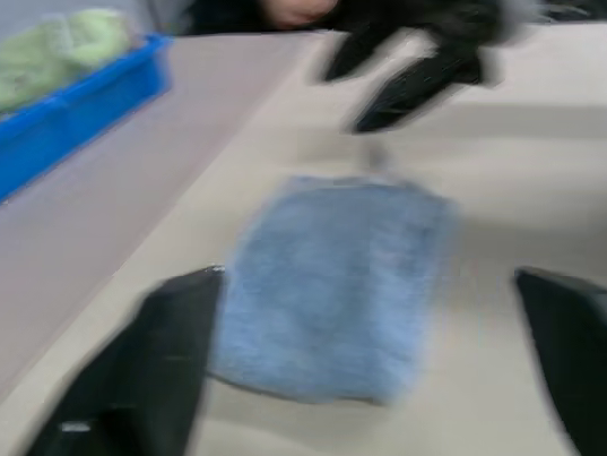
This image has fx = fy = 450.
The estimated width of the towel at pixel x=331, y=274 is 124 mm.
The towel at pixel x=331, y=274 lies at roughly 265 mm from the camera.
